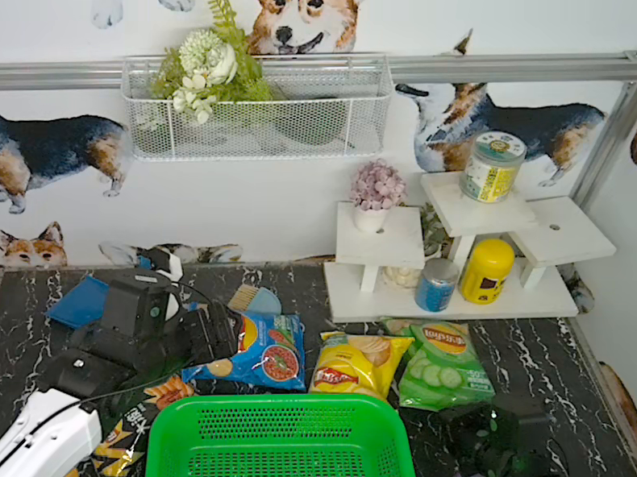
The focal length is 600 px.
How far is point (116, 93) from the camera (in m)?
0.938
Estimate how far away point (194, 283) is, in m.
1.224
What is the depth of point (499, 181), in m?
0.982
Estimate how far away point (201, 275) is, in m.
1.230
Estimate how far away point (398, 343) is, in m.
1.016
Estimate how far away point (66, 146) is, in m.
1.059
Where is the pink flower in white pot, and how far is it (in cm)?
(376, 186), 99.8 cm
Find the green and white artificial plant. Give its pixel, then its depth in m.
(213, 65), 0.793 m
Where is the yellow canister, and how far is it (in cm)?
(487, 268), 108.5 cm
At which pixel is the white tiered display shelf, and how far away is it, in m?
(446, 255), 1.145 m
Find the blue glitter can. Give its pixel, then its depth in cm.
(436, 284), 109.7 cm
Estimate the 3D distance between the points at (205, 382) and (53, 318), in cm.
33.0
